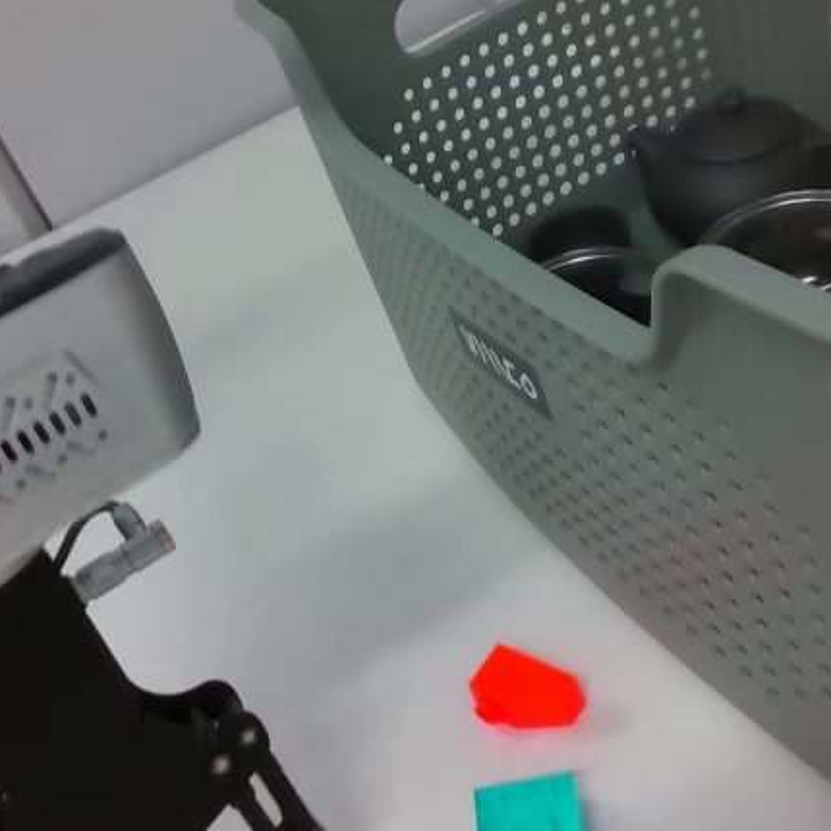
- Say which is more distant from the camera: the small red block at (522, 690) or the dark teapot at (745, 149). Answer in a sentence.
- Of the small red block at (522, 690) and the dark teapot at (745, 149), the more distant from the viewpoint is the dark teapot.
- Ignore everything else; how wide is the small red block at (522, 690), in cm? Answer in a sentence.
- Width-wise, the small red block at (522, 690) comes in at 2.2 centimeters.
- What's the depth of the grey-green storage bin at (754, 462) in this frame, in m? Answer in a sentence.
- The z-distance from the camera to the grey-green storage bin at (754, 462) is 0.260 meters.
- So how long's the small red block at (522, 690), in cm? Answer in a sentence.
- Physically, the small red block at (522, 690) is about 3.5 centimeters in length.
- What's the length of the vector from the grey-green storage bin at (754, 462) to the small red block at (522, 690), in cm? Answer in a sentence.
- The straight-line distance between the grey-green storage bin at (754, 462) and the small red block at (522, 690) is 15.0 centimeters.
